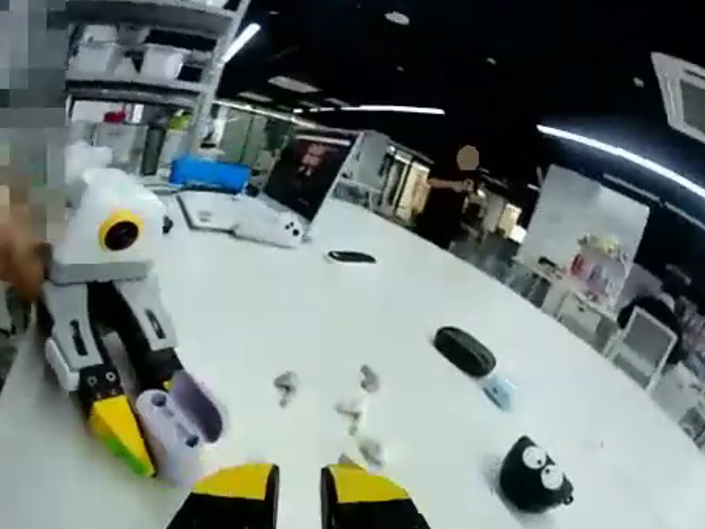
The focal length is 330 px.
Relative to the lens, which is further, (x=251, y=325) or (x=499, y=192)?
(x=499, y=192)

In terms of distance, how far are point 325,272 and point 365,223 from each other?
683 mm

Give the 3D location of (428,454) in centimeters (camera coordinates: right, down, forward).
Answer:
(6.4, 14.4, 22.1)

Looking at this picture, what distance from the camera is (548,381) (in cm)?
42.9

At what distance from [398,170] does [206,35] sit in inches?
180.54

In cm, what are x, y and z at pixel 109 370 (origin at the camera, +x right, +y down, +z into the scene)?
(-13.6, 5.7, 14.1)

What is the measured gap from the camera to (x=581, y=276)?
2.923m

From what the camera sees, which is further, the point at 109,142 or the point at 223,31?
the point at 223,31

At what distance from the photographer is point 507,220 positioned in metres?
5.120

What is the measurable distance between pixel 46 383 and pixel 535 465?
0.369 metres

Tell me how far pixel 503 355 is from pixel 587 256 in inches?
134.12

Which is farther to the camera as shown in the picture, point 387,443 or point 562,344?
point 562,344

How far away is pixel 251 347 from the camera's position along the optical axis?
0.281 metres

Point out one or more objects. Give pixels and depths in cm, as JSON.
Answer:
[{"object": "earbud case", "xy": [183, 425], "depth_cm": 13.9}, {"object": "white table", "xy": [289, 319], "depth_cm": 35.4}]

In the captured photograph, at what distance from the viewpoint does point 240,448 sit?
0.173m

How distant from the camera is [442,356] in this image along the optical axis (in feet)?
1.284

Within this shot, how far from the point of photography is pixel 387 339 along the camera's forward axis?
38.7 centimetres

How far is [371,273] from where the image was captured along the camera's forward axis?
24.54 inches
